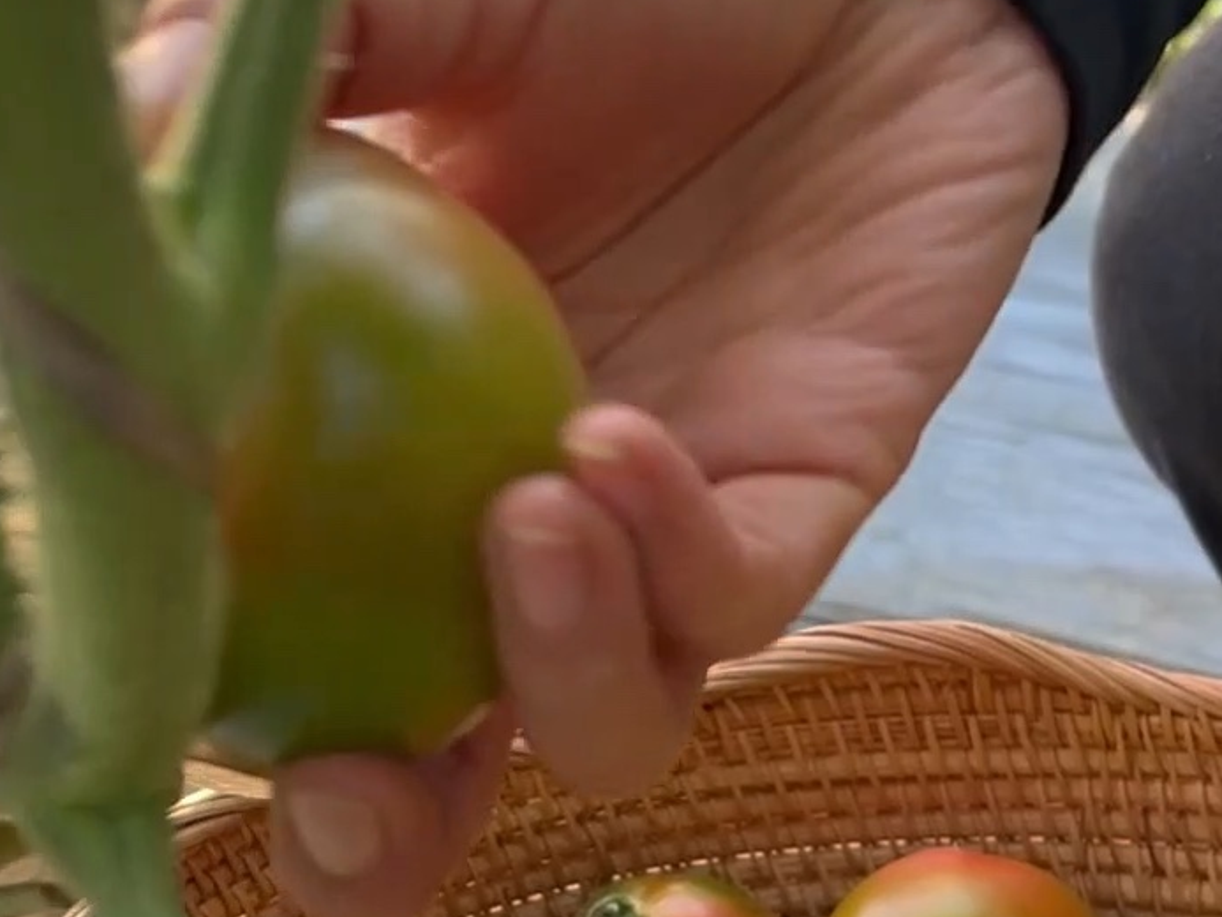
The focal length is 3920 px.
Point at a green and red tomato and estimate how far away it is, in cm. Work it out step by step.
Pixel: (378, 464)
Opposite edges: (330, 755), (425, 178)
Size in the image = √((425 - 330)² + (755 - 178)²) = 585 px
Physical size ≈ 6.6 cm
Distance from the camera = focal length · physical size / size in the image = 3920 · 6.6 / 585 = 44.2 cm
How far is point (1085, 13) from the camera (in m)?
0.702
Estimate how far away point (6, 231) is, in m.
0.340
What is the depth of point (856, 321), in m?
0.653
